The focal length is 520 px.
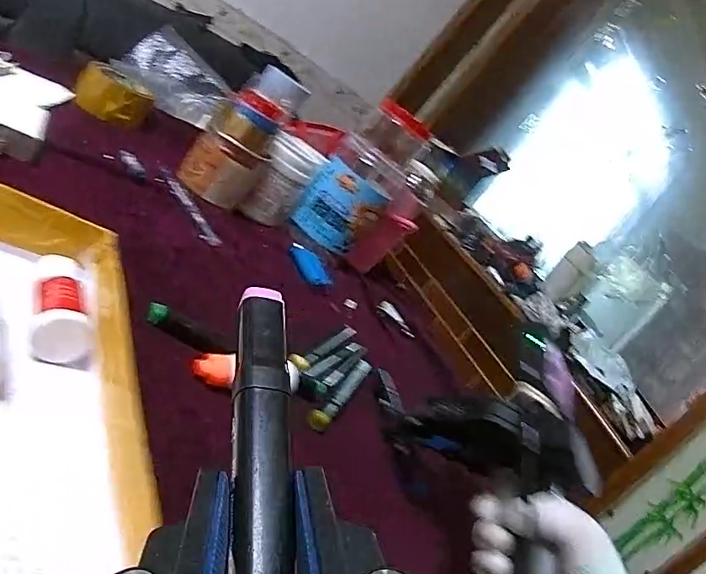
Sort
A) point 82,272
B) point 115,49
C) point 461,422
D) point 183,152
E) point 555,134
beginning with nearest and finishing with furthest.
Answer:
point 82,272, point 461,422, point 183,152, point 115,49, point 555,134

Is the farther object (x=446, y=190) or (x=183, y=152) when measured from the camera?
(x=446, y=190)

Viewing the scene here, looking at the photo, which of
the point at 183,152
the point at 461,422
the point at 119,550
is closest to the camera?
the point at 119,550

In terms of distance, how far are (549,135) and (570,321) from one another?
0.664m

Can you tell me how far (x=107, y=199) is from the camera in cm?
41.6

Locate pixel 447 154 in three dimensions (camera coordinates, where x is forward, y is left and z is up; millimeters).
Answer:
(1525, -293, 402)

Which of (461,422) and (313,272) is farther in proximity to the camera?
(313,272)

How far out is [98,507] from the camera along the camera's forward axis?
18.4cm

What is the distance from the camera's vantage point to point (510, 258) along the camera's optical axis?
1378mm

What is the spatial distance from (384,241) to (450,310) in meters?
0.661

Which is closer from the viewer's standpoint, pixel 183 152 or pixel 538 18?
pixel 183 152

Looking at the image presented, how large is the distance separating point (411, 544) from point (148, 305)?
0.253 m

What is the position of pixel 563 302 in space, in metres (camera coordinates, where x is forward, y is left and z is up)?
(1.356, -0.586, -0.029)

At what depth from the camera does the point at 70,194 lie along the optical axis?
376mm

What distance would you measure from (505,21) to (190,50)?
1.110 metres

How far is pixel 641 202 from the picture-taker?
1.290 m

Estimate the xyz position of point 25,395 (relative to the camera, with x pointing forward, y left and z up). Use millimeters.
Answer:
(199, 148, -47)

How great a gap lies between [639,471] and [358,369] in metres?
0.851

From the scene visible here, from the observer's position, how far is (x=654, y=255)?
4.004 feet

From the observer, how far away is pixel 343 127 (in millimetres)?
2086

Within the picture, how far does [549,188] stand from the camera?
1520mm

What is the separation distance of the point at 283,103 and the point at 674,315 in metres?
1.049

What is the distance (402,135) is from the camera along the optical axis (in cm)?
64.4
